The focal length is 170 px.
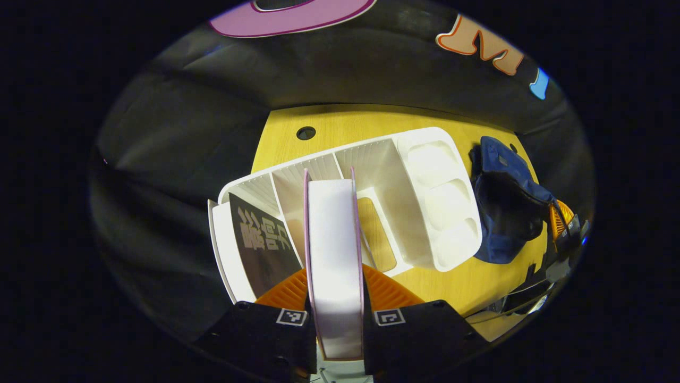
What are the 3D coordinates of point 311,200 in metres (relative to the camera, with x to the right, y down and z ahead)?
(-0.022, 0.006, 0.130)

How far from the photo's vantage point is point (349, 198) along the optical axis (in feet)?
0.433

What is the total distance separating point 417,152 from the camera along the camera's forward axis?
21.7 cm

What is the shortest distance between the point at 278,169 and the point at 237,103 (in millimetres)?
363

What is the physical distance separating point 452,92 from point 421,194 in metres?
0.383

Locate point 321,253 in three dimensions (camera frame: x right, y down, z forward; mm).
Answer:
(-13, 48, 113)

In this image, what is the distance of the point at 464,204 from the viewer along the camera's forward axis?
21.0 cm

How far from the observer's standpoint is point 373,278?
117mm

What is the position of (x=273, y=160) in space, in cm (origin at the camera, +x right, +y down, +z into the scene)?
(-17.9, -10.3, 43.3)

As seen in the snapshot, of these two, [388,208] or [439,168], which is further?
[388,208]

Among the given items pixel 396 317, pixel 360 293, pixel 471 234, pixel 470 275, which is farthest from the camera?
pixel 470 275

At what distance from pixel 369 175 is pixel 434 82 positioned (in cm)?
32.7

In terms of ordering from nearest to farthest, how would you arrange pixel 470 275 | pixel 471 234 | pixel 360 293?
pixel 360 293 < pixel 471 234 < pixel 470 275

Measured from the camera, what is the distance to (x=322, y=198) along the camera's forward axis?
13.1cm

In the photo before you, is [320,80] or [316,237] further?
[320,80]

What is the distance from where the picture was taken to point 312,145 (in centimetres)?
44.7

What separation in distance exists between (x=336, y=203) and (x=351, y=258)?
4.8 cm

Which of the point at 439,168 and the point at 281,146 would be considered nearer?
the point at 439,168

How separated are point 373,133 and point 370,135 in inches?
0.60

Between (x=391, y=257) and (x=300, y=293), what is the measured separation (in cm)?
27.9

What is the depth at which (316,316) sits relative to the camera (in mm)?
87

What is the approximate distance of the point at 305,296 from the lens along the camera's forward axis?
9.3cm

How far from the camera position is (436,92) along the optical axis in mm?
321
